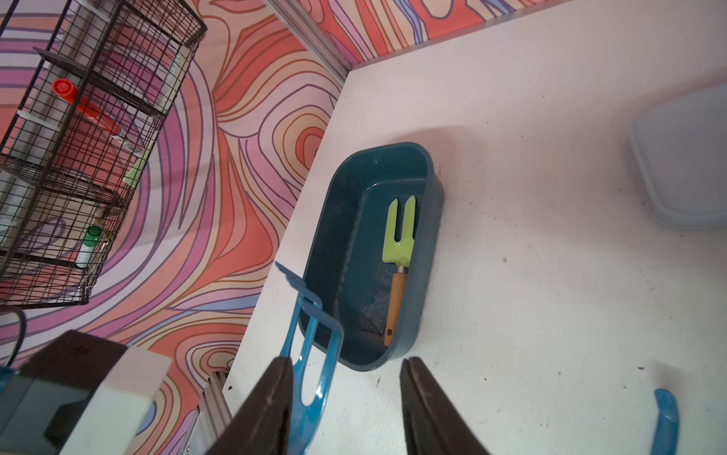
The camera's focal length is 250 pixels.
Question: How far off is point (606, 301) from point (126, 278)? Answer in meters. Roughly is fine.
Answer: 0.63

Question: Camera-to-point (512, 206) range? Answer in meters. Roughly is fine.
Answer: 0.27

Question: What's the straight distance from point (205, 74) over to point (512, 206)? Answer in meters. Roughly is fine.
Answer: 0.52

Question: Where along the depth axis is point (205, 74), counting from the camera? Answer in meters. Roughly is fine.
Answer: 0.45

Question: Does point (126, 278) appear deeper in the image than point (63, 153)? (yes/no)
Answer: Yes

